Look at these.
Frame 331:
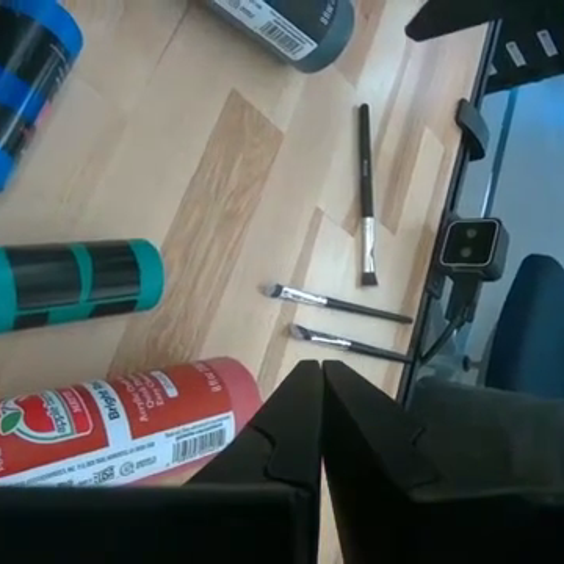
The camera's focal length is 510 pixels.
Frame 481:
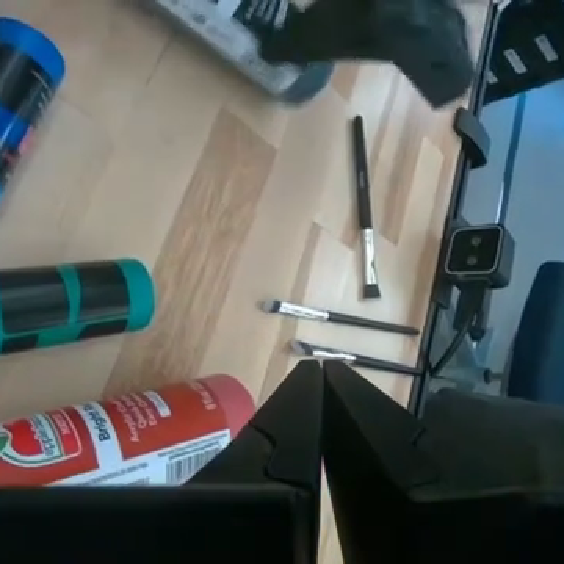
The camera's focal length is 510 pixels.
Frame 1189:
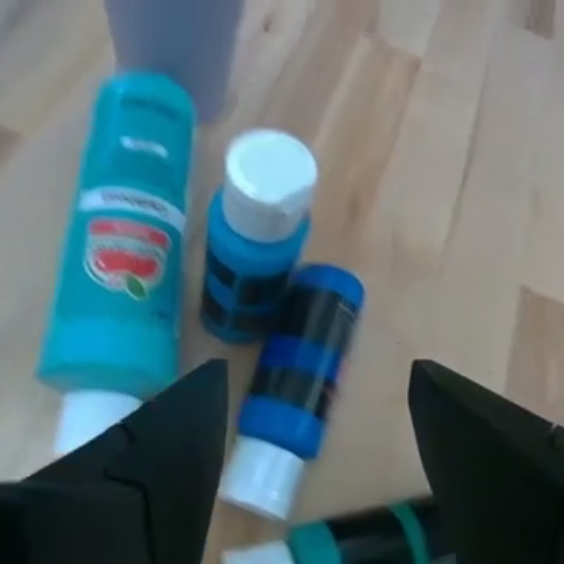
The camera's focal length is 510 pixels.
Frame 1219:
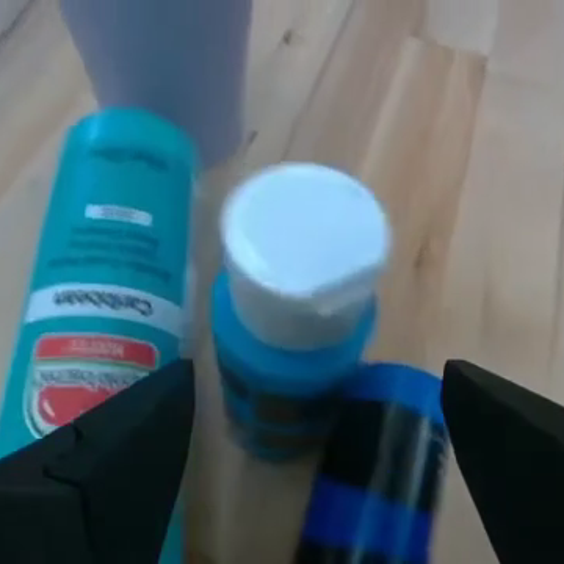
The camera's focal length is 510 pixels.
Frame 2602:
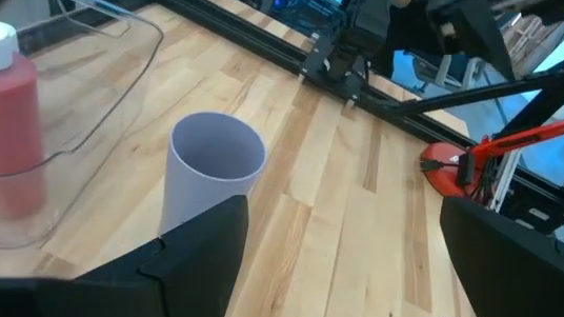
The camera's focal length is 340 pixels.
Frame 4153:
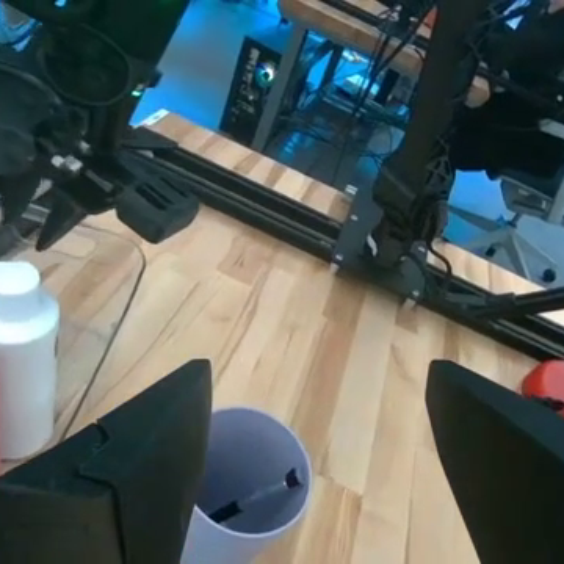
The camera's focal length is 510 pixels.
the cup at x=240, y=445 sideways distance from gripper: left 3.8 cm
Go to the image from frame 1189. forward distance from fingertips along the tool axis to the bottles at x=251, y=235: 5.5 cm
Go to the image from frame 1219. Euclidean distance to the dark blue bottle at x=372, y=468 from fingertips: 3.5 cm
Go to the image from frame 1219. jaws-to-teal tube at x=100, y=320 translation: left 5.5 cm, up 0.5 cm, forward 1.9 cm
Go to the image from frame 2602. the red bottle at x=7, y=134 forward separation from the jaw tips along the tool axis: 12.2 cm
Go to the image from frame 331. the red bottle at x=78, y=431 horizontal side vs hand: left
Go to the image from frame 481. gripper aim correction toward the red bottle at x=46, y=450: left 9.6 cm, down 6.2 cm
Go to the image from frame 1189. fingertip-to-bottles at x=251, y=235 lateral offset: left 2.0 cm
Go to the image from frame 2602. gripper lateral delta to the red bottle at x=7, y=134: left 22.4 cm
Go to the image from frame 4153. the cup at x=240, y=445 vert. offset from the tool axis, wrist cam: down 14.6 cm
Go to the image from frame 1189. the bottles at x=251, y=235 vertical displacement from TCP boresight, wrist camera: up 1.7 cm
